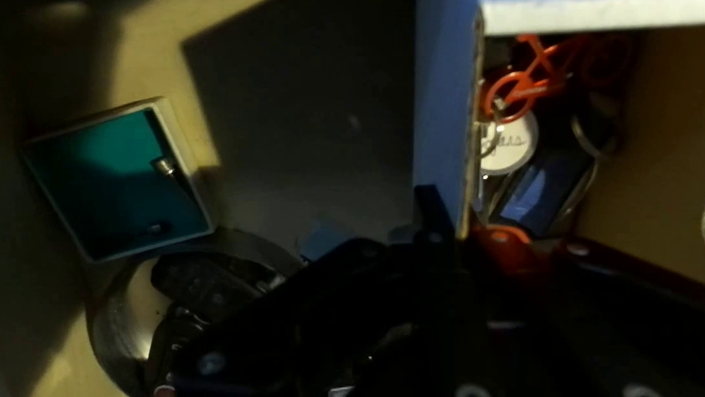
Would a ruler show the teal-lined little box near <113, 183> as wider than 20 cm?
No
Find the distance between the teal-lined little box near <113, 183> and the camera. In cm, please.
24.0
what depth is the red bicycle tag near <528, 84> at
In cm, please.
19.8
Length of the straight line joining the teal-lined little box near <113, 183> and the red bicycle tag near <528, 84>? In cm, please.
20.3
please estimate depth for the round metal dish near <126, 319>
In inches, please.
10.7
